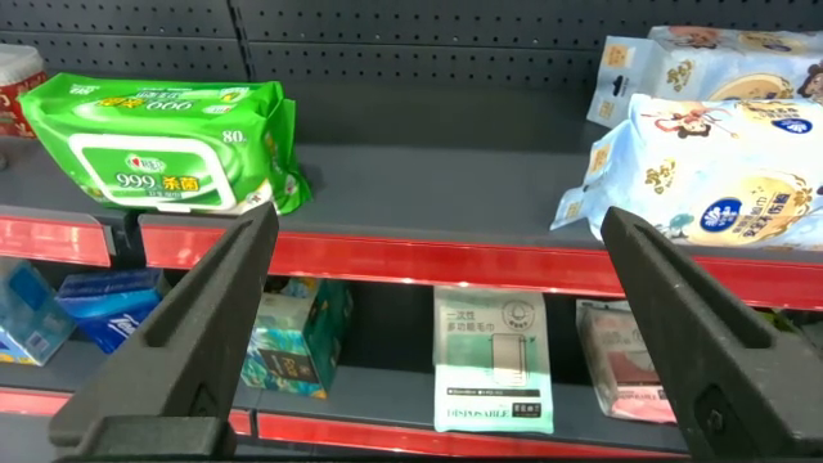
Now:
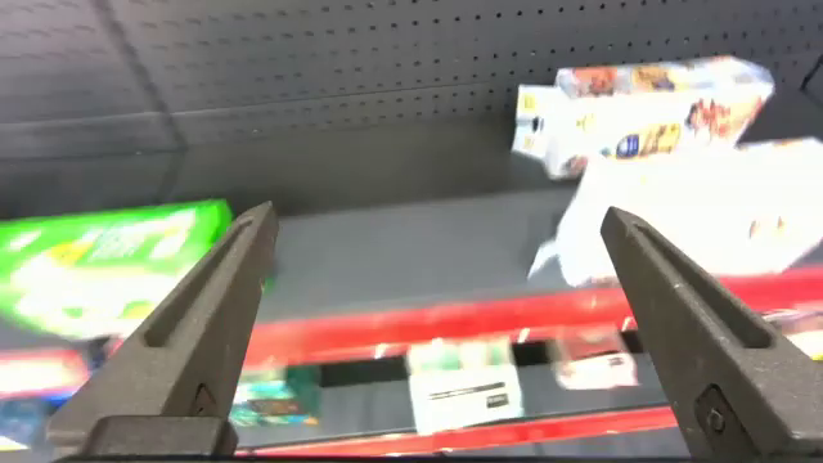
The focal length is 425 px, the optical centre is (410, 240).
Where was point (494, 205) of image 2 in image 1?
[561, 161]
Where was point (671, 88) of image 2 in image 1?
[786, 49]
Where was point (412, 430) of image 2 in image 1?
[428, 426]
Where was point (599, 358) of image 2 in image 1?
[646, 387]
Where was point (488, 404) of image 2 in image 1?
[514, 411]
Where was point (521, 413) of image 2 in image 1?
[550, 429]
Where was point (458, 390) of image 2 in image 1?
[485, 389]
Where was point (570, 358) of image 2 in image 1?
[614, 381]
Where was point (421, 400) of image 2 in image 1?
[442, 394]
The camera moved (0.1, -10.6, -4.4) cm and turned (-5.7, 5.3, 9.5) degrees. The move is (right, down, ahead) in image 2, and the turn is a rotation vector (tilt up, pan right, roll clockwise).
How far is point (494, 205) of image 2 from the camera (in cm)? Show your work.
In image 1: (561, 161)
Lens distortion: small
With the camera's turn undone = (561, 161) rotated by (5.7, -5.3, -9.5) degrees = (503, 98)
Disparity in y = 98 − 205 = -107 px
Pixels from centre = 98 − 240 = -142 px
Depth = (focal length × move down − pixels from centre × move ahead) ÷ disparity = (425 × (-10.6) − (-142) × (-4.4)) ÷ (-107) = (-4505 − 624.8) ÷ (-107) = -5129.8 ÷ (-107) = 47.9 cm
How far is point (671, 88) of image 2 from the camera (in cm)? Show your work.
In image 1: (786, 49)
Lens distortion: small
With the camera's turn undone = (786, 49) rotated by (5.7, -5.3, -9.5) degrees = (701, -45)
Disparity in y = -45 − 88 = -133 px
Pixels from centre = -45 − 240 = -285 px
Depth = (focal length × move down − pixels from centre × move ahead) ÷ disparity = (425 × (-10.6) − (-285) × (-4.4)) ÷ (-133) = (-4505 − 1254) ÷ (-133) = -5759 ÷ (-133) = 43.3 cm
